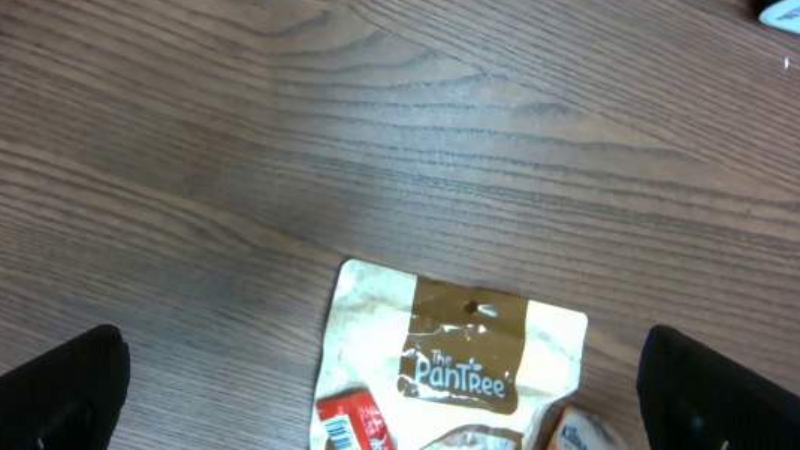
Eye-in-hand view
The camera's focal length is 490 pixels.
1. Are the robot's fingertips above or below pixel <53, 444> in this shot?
above
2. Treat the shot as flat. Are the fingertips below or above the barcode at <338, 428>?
above
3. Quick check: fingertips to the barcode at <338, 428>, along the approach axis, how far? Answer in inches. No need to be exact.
4
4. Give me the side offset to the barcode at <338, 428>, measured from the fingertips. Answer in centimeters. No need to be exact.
left: 2
